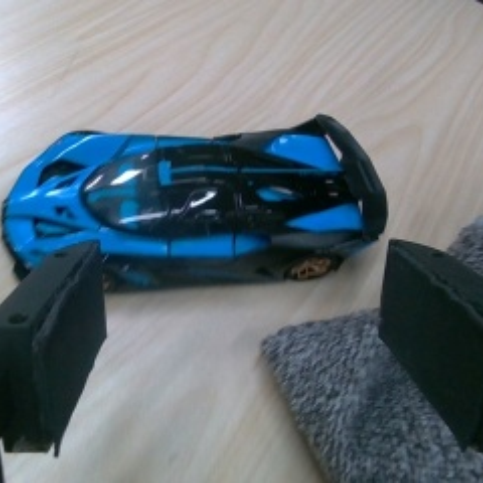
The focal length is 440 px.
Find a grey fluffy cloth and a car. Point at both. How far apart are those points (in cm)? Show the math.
Grey fluffy cloth: at (375, 431), depth ≈ 14.6 cm
Car: at (244, 206), depth ≈ 16.6 cm
Difference across the image ≈ 8.8 cm
Depth difference = 16.6 - 14.6 = 2.0 cm
Straight-line distance = √(difference across the image² + depth difference²) = √(8.8² + 2.0²) = 9.0 cm
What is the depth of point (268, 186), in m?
0.17
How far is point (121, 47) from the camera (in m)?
0.26
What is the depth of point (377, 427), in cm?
14.6
